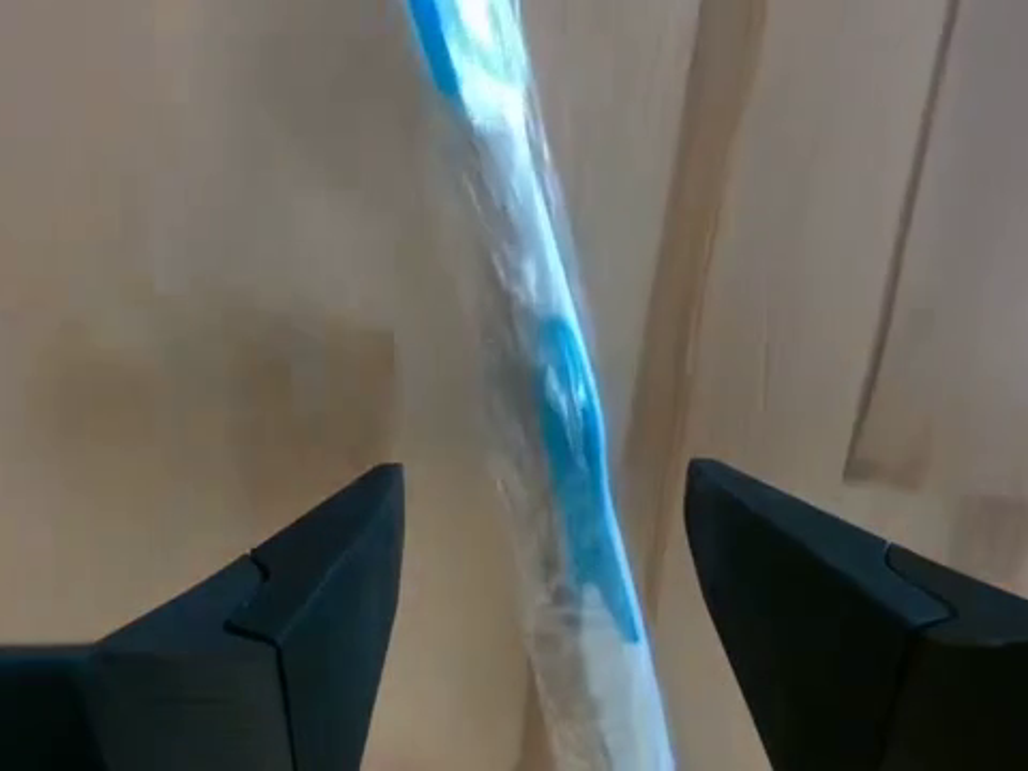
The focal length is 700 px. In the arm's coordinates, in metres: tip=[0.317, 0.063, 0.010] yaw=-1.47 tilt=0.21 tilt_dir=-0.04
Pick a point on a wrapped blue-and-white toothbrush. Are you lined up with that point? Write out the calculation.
Wrapped blue-and-white toothbrush: pixel (530, 407)
Where the gripper would land: (546, 458)
Gap right in the picture ≈ -0.003 m
Gap up in the picture ≈ 0.009 m
Picture right, in the arm's axes = (cos(yaw), sin(yaw)) = (cos(-1.47), sin(-1.47)) = (0.101, -0.995)
Picture up, in the arm's axes = (-sin(yaw), cos(yaw)) = (0.995, 0.101)
Move = gap right × picture right + gap up × picture up = -0.003 × (0.101, -0.995) + 0.009 × (0.995, 0.101) = (0.009, 0.004) m
Goal = tip + move = (0.317, 0.063) + (0.009, 0.004) = (0.326, 0.067) m
Length of the move = √(0.009² + 0.004²) = 0.010 m
Lined up (within 0.02 m)? 0.010 < 0.02, so yes
